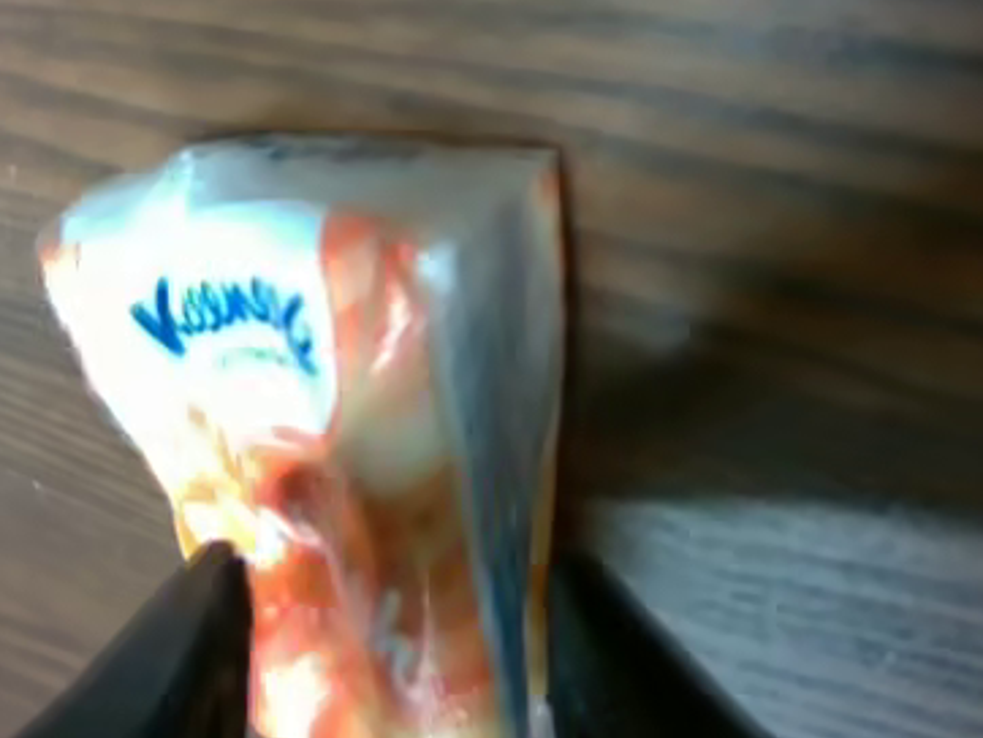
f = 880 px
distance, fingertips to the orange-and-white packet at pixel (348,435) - 2.7 centimetres.
